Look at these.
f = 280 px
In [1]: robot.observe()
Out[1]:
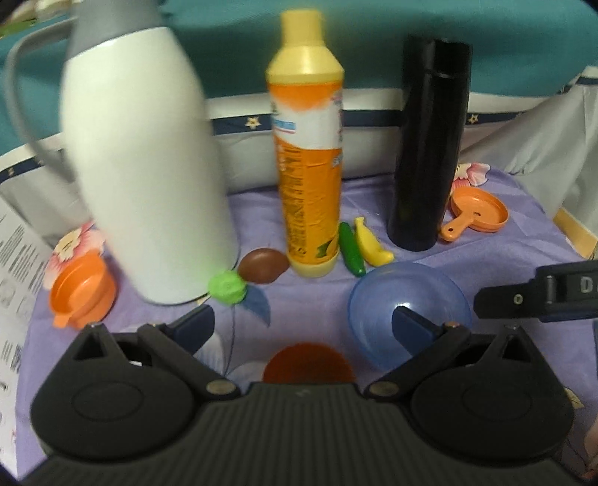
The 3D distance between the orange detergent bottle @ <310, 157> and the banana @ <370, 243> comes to 5.4 inches.
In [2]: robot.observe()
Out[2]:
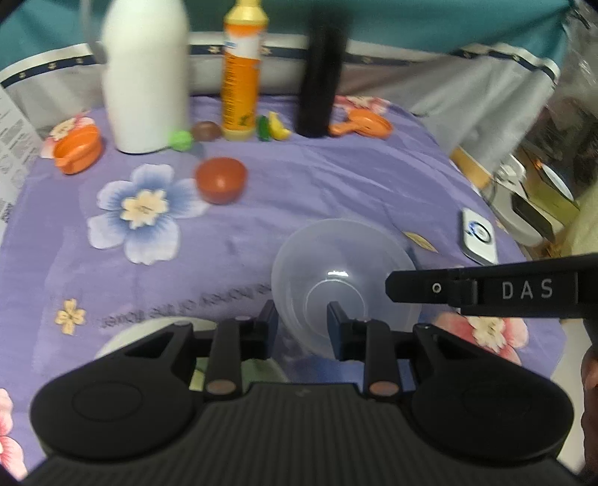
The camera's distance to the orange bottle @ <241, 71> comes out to 12.7 inches.
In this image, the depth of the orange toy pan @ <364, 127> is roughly 20.2 inches.
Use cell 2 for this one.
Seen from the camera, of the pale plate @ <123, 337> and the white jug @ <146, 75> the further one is the white jug.
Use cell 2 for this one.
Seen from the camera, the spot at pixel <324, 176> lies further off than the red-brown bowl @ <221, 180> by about 2.6 inches.
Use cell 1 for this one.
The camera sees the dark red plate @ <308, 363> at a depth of 7.3 inches.
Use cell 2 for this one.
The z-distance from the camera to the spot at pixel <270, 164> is 15.3 inches.
